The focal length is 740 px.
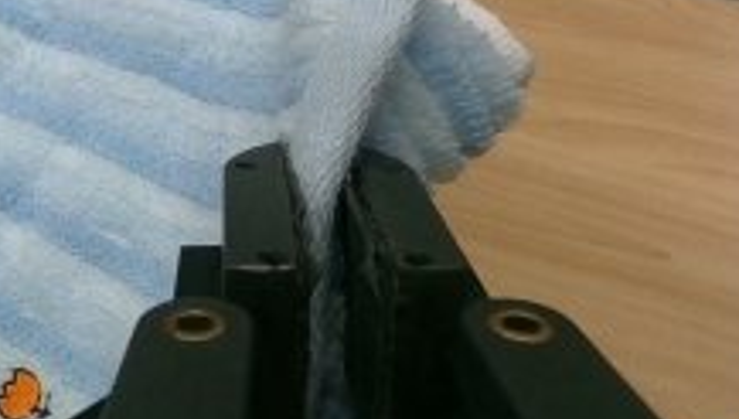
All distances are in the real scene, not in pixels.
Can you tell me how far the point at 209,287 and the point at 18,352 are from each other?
0.145 feet

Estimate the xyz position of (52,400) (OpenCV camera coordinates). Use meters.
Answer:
(-0.044, 0.027, 0.100)

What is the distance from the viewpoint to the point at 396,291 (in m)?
0.079

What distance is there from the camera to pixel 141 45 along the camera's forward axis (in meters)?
0.151

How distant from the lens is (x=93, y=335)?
10.7cm

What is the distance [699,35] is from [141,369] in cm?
37.5

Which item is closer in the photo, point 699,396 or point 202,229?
point 202,229

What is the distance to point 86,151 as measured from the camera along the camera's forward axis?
13.3 cm

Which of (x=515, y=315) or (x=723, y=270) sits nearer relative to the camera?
(x=515, y=315)

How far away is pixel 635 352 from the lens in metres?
0.264

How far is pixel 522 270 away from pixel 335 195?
19.5 centimetres

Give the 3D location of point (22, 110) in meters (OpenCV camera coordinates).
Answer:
(-0.070, -0.020, 0.139)

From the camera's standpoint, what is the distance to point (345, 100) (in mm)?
98

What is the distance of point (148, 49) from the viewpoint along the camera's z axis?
151 mm

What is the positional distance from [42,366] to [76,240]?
0.079 feet

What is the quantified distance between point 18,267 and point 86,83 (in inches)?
1.80

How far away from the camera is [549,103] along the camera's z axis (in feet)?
1.125

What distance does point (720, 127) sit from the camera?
13.31 inches

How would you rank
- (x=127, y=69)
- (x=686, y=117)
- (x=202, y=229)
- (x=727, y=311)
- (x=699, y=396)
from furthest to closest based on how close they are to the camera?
(x=686, y=117), (x=727, y=311), (x=699, y=396), (x=127, y=69), (x=202, y=229)

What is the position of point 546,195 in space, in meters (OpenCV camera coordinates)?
(0.068, -0.006, 0.307)

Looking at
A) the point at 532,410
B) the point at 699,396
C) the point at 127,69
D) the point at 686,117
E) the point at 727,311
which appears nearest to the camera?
the point at 532,410

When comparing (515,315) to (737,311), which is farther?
(737,311)

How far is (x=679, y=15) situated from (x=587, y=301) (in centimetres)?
18.8
